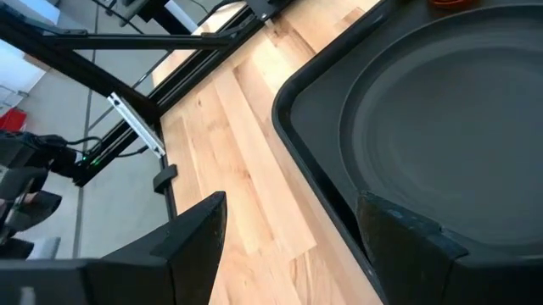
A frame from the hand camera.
* **camera-to-spot at (x=19, y=119) distance:** 410.9 cm.
* **which nearer the spot at (x=494, y=179) or the spot at (x=389, y=34):** The spot at (x=494, y=179).
* **the spot at (x=69, y=108) vs the spot at (x=163, y=268) nearer:** The spot at (x=163, y=268).
